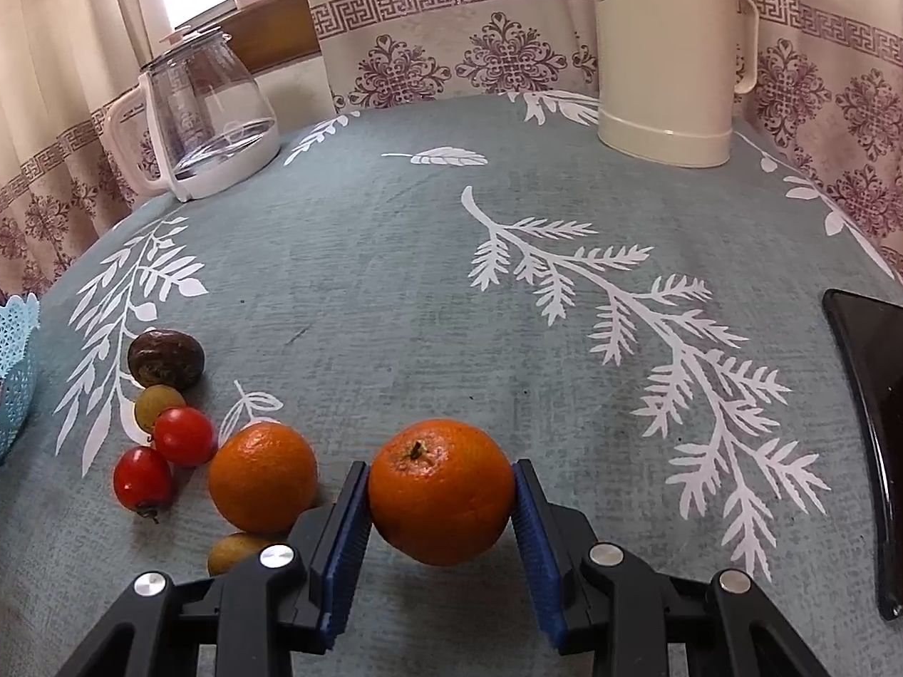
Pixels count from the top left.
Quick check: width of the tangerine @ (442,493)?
The tangerine @ (442,493) has a width of 3.8 cm.

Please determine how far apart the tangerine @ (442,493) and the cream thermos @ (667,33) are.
In the real scene, the tangerine @ (442,493) and the cream thermos @ (667,33) are separated by 34.1 cm, point to point.

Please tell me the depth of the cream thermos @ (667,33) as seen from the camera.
In this image, the depth of the cream thermos @ (667,33) is roughly 22.4 cm.

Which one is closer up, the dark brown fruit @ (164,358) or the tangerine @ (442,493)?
Of the dark brown fruit @ (164,358) and the tangerine @ (442,493), the lower depth value goes to the tangerine.

